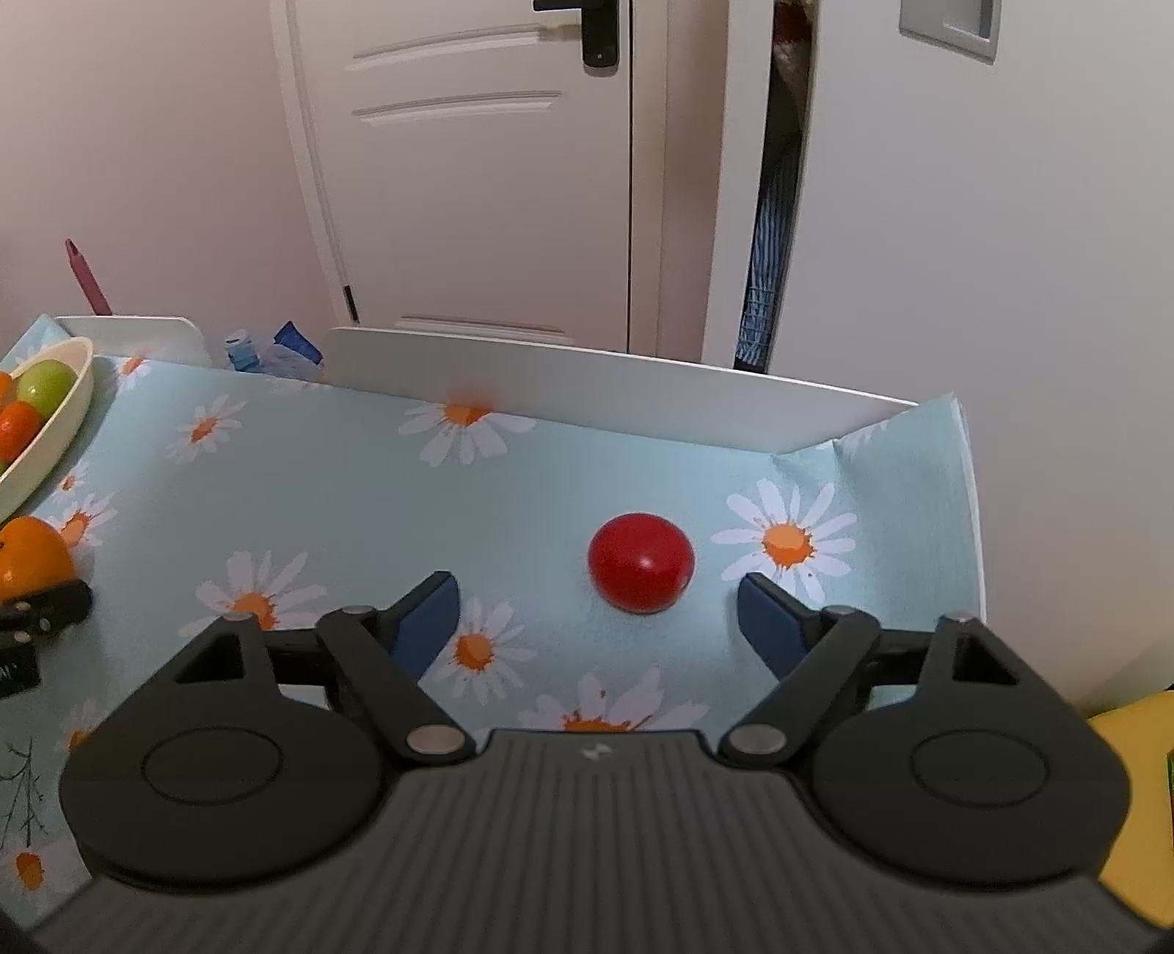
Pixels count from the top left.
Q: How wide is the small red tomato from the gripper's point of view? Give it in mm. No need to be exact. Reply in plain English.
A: Probably around 34 millimeters.
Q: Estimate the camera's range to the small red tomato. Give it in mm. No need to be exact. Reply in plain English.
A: Roughly 162 millimeters from the viewpoint.
